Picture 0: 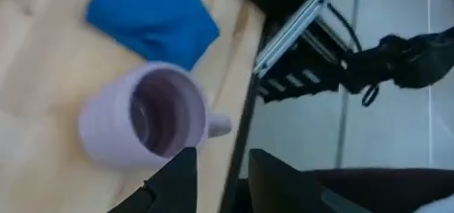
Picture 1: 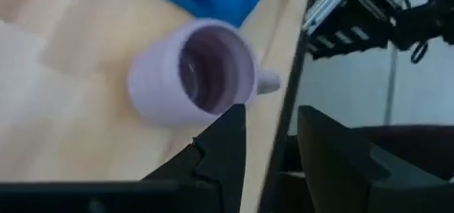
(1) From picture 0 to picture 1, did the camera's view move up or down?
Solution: Down
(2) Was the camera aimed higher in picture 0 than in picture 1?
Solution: Yes
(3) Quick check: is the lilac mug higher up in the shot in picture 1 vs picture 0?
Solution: Yes
